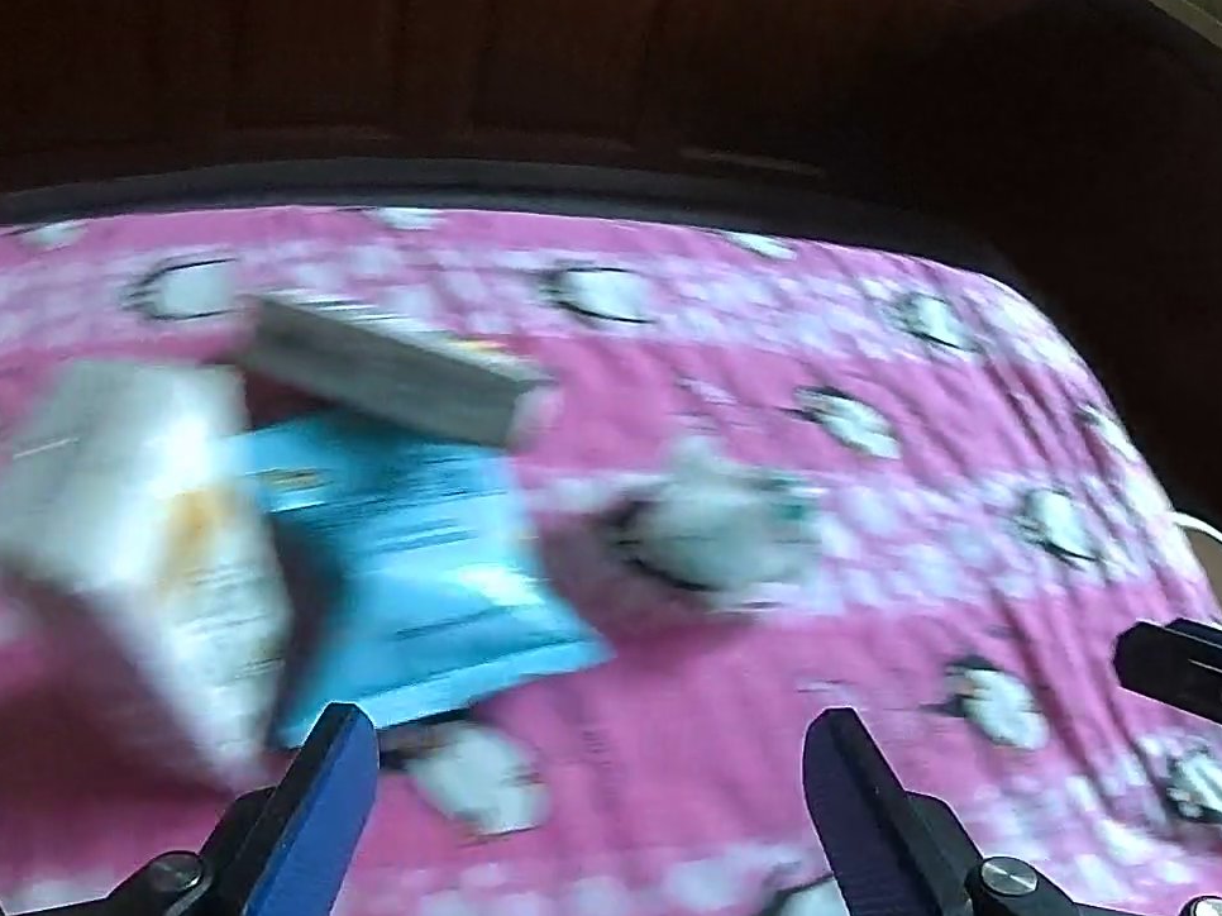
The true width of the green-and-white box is 3.4 cm.
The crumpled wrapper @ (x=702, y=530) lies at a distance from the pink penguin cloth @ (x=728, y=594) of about 2.9 cm.
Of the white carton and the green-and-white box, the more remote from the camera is the green-and-white box.
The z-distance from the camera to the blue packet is 19.8 cm.
